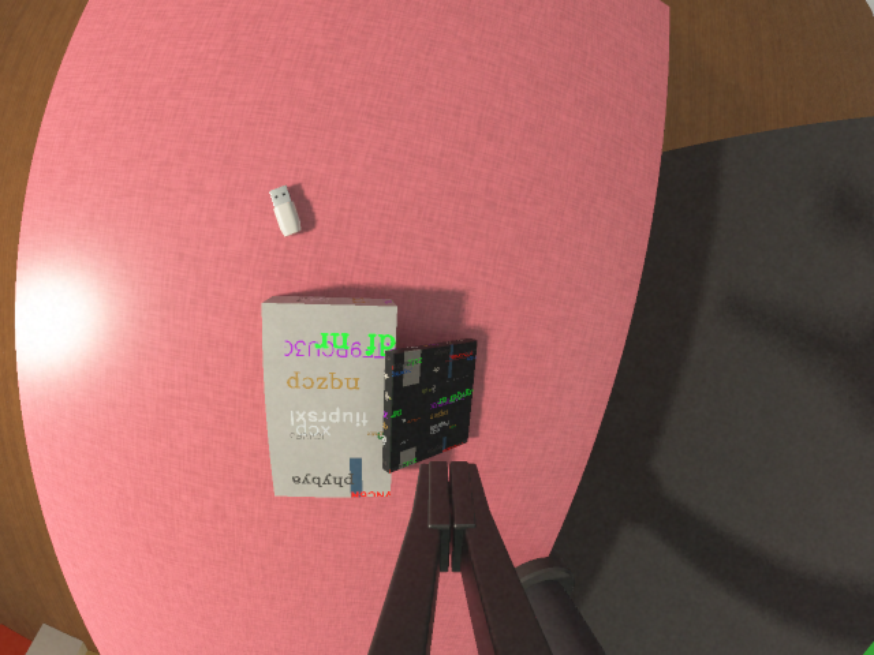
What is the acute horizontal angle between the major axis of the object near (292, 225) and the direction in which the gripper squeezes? 71 deg
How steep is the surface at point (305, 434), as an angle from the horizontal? 0 deg
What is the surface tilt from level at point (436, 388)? 32 deg
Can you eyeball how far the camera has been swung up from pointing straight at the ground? 17 deg
